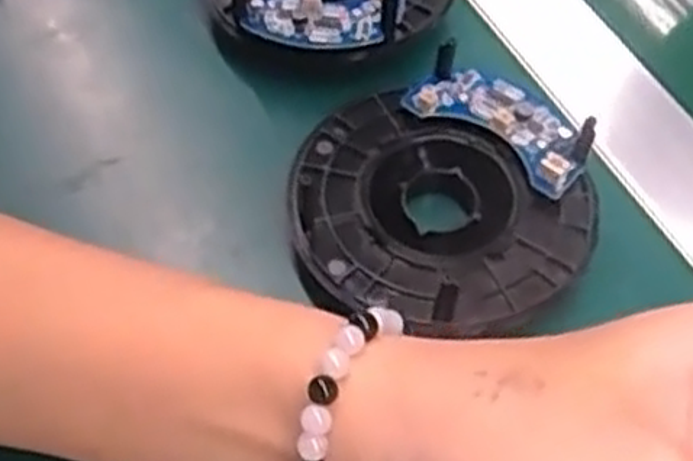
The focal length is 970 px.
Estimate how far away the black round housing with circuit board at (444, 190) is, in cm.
32.9
